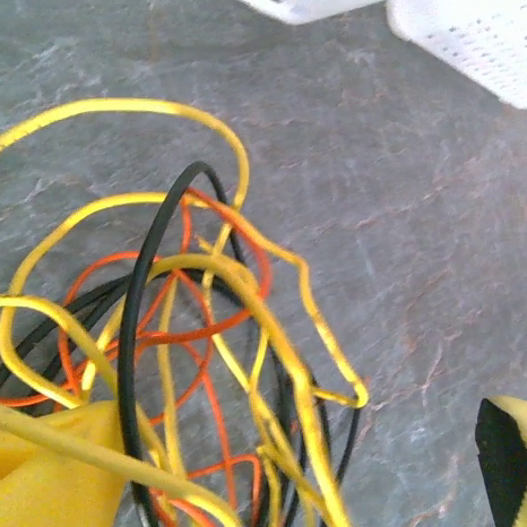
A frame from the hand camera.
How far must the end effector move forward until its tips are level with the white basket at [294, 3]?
14.2 cm.
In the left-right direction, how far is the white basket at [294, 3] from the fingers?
Left by 0.5 cm.
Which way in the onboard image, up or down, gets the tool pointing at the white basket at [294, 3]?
Up.
